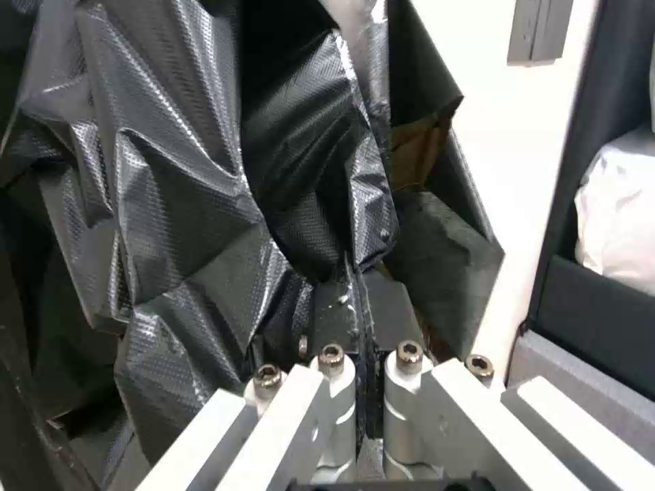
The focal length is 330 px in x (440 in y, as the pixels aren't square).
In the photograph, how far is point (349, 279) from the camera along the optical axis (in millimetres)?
116

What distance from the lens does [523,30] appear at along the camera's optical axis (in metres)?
0.507

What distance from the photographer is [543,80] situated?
57.8cm

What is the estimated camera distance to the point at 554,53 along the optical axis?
0.574 meters

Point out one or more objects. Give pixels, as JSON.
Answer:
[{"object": "trash bag", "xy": [204, 178]}]

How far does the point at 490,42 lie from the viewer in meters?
0.475

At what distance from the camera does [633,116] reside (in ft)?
2.166

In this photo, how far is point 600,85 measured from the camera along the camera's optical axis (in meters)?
0.629

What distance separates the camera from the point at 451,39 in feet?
1.419

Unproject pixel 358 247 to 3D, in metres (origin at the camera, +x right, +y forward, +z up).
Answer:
(0.011, 0.121, 0.001)
